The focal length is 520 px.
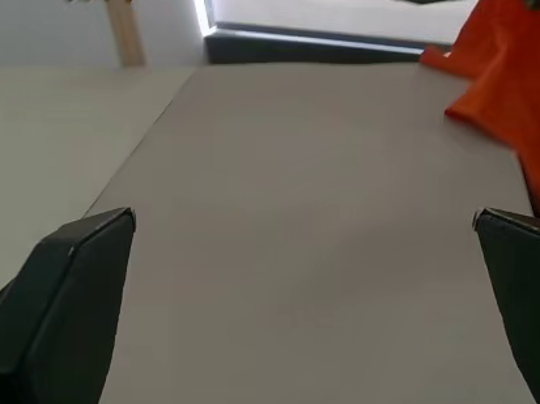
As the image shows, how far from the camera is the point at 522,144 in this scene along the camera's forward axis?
56.0cm

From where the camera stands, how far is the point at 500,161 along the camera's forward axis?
508 millimetres

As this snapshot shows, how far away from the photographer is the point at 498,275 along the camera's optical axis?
3.92 inches

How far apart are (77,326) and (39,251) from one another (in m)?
0.01

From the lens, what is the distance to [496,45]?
0.64 metres

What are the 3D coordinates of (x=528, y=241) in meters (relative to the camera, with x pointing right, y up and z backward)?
(0.044, -0.007, -0.088)

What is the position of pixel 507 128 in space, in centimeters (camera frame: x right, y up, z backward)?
(25.2, 7.9, -55.3)

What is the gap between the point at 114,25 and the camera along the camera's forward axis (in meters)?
0.77

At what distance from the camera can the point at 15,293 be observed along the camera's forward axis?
67mm

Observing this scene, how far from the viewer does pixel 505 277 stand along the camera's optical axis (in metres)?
0.10

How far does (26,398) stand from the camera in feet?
0.20

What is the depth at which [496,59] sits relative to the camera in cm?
60.0

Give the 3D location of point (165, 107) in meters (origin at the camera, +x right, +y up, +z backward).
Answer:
(-0.141, 0.127, -0.687)
